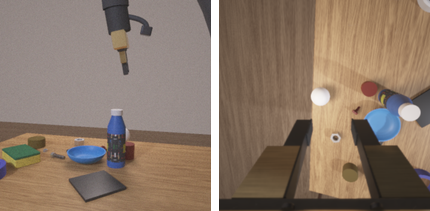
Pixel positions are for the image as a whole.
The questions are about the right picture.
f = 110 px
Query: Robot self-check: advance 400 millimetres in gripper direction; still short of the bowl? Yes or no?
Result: No.
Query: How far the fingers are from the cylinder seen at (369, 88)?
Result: The gap is 212 millimetres.
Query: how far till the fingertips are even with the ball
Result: Approximately 190 millimetres.
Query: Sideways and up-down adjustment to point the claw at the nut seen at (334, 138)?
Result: That's 9 millimetres to the right and 207 millimetres down.
